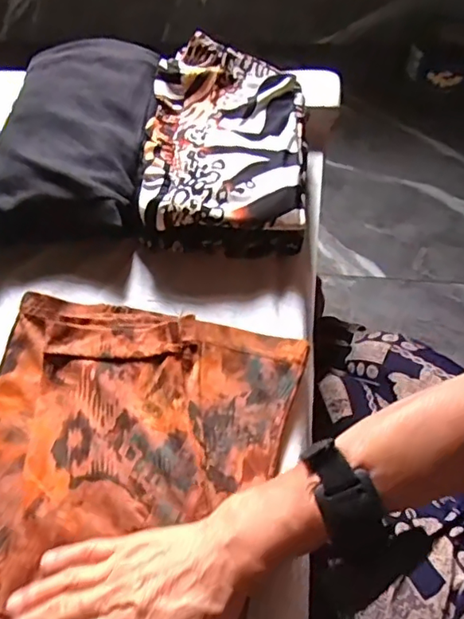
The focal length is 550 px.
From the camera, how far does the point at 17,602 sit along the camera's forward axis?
1.160 ft

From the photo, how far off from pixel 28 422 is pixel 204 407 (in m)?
0.14

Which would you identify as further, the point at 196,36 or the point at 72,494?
the point at 196,36

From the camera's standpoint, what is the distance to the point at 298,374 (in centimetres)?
43.9

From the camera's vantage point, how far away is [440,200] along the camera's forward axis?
4.511 ft

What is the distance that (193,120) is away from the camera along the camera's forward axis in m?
0.57

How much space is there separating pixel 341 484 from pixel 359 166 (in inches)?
50.46

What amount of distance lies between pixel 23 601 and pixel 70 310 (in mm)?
235

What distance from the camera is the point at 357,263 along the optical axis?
1.23 metres

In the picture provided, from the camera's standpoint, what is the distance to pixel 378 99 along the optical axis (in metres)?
1.69

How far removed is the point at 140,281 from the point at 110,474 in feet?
0.62

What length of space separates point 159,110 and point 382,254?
31.20 inches

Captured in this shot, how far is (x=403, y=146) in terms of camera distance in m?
1.55

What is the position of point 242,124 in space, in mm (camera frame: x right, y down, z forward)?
(9, -179, 554)

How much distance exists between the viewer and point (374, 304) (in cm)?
114.6

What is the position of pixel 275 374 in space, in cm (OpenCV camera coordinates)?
(3.5, 5.3, 44.7)

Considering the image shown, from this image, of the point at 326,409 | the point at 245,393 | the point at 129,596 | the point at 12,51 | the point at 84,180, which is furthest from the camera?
the point at 12,51

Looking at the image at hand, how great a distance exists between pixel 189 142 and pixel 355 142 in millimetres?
1072

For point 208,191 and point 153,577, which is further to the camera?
point 208,191

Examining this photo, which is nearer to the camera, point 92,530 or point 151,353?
point 92,530

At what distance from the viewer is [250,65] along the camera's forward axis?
626 mm

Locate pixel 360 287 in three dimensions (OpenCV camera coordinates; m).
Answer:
(0.270, -0.045, 1.189)

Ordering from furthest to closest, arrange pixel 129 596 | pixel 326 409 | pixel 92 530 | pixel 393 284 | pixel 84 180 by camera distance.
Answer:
pixel 393 284 > pixel 326 409 > pixel 84 180 > pixel 92 530 > pixel 129 596
